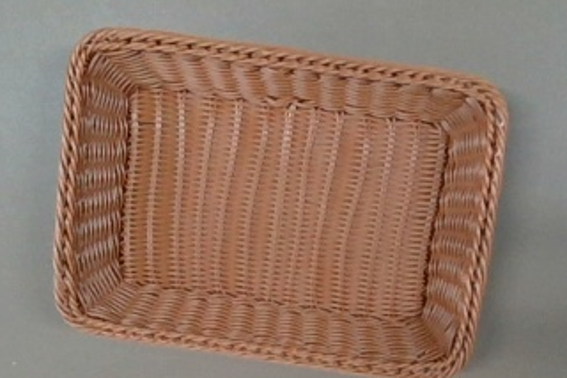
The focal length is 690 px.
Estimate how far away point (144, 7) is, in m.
0.58
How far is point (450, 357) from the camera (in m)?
0.55
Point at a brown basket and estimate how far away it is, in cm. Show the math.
Position in the image: (271, 203)
Opposite edges: (61, 175), (491, 234)
Apparent size = √((491 - 61)² + (234 - 175)²) = 434 px
True size ≈ 34.3 cm
Distance = focal length · true size / apparent size = 690 · 34.3 / 434 = 54.5 cm
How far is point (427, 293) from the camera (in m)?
0.60
